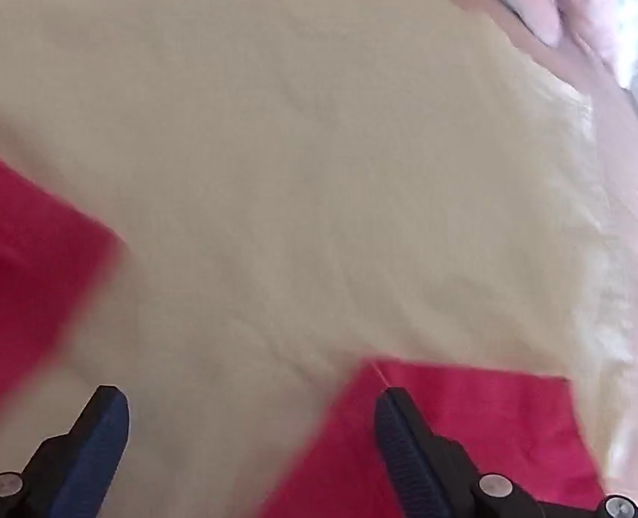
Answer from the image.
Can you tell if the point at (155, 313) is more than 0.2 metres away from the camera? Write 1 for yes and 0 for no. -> 0
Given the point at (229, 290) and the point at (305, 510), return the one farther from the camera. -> The point at (229, 290).
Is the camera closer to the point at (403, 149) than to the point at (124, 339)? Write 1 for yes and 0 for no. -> 0
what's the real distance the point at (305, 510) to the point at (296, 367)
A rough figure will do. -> roughly 0.04 metres
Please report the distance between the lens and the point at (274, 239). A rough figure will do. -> Approximately 0.15 metres.
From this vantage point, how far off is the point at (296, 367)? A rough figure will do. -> It's 0.13 metres away.
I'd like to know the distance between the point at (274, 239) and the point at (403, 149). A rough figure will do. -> About 0.08 metres, straight-line.
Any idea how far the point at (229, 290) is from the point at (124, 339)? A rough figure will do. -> Around 0.03 metres.
